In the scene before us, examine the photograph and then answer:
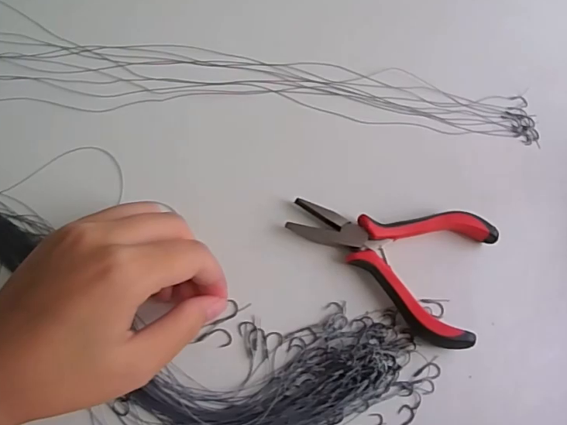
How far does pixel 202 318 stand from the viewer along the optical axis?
206 millimetres

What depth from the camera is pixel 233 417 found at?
0.213 m

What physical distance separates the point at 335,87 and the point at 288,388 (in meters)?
0.178

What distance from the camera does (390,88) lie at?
29.3 centimetres

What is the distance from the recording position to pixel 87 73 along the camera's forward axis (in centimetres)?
26.0

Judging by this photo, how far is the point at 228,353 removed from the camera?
0.743 feet

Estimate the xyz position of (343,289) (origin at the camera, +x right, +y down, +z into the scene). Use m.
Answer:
(0.031, 0.040, 0.246)

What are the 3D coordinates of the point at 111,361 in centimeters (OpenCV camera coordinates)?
(-6.5, 5.6, 16.6)

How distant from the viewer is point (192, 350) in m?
0.224

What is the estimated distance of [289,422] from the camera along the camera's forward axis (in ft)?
0.713

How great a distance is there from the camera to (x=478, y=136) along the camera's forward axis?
0.295m

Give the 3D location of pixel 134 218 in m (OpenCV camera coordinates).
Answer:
(-0.065, 0.003, 0.200)

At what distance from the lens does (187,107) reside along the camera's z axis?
10.25 inches
